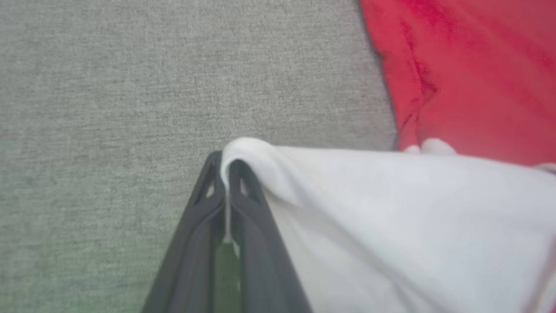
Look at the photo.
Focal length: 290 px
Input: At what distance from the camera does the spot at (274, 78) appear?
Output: approx. 4.9 inches
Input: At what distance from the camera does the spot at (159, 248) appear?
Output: approx. 3.6 inches
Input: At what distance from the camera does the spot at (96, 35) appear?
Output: approx. 4.7 inches
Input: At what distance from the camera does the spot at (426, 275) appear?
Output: approx. 3.9 inches
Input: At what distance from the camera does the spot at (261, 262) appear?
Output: approx. 2.6 inches
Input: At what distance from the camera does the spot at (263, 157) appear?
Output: approx. 3.8 inches
